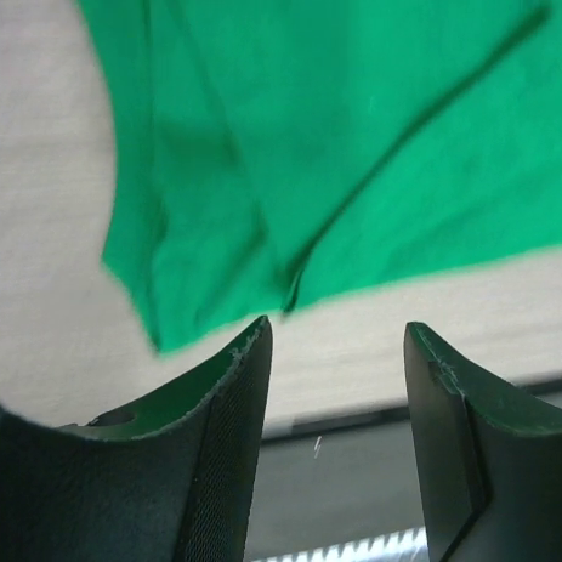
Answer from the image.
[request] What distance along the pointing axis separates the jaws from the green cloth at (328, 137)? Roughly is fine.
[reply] 9 cm.
